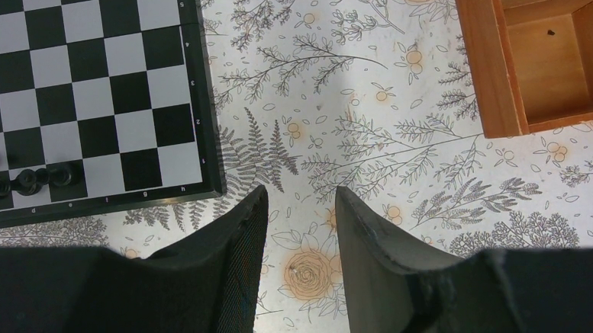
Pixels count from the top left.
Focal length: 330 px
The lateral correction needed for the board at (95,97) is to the left.
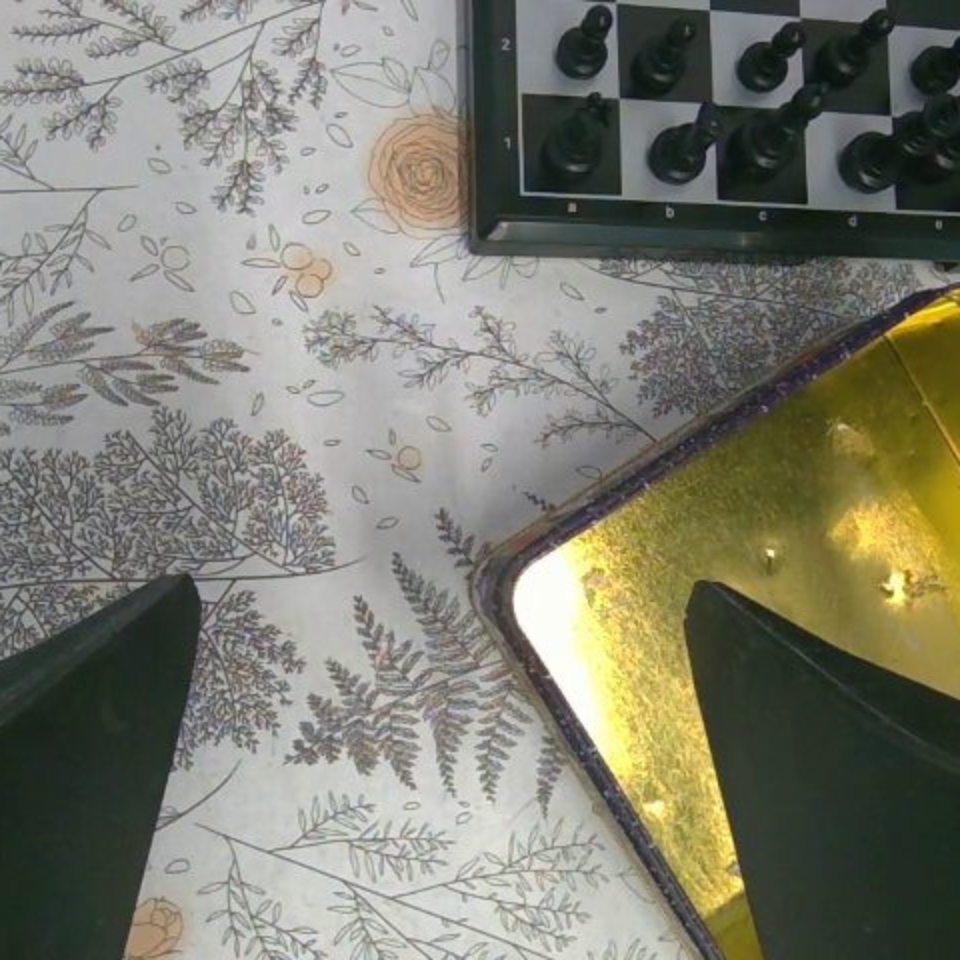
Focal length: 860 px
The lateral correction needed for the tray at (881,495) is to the right.
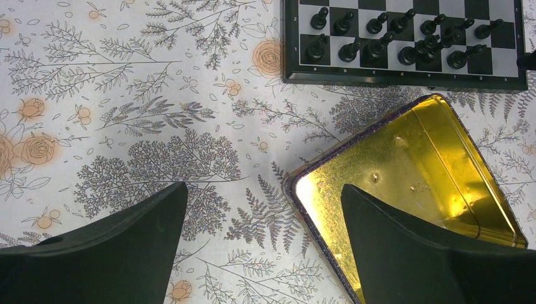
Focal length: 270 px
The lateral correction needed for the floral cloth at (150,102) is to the left.
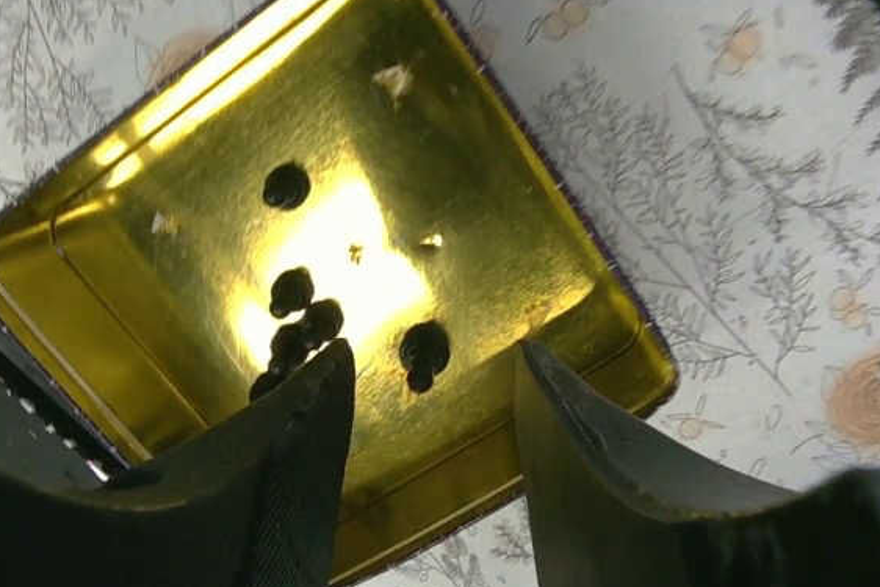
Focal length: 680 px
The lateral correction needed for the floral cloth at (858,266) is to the right.
